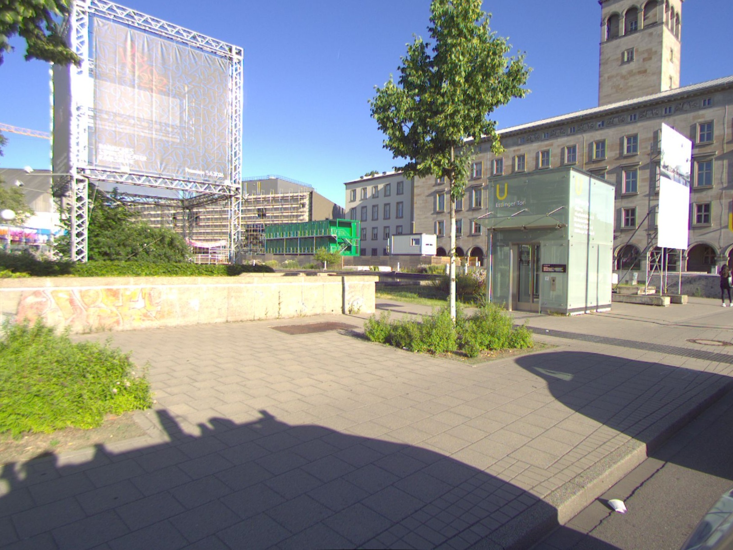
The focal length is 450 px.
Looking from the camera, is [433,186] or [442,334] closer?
[442,334]

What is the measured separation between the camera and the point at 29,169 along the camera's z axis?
13.4 m

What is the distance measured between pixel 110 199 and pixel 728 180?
55019 mm

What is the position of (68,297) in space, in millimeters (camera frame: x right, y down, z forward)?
(-4967, 366, 7659)

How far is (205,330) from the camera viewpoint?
8.24 meters

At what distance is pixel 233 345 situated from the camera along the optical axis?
7078 millimetres

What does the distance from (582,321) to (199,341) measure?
9.23 metres

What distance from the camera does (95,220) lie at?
15054 mm

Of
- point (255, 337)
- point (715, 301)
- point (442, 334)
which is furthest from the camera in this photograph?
point (715, 301)

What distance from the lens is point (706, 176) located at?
51.8 m

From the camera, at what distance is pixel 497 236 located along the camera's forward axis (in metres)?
15.0

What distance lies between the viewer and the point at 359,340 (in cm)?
777

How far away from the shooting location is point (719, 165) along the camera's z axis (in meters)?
46.3

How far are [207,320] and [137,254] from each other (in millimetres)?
7146

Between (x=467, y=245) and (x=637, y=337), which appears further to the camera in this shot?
(x=467, y=245)

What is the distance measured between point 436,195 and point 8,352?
7297cm

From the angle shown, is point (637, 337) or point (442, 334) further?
point (637, 337)

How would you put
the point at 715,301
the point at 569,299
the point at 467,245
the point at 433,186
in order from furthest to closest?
the point at 433,186 > the point at 467,245 > the point at 715,301 > the point at 569,299

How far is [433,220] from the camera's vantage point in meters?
75.3

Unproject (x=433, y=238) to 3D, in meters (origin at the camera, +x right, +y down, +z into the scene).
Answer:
(9.45, -5.01, 63.80)

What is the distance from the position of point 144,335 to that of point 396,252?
2328 inches

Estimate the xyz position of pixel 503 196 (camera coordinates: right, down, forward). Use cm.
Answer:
(449, -247, 1477)

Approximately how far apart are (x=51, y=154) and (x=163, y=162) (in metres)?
5.66
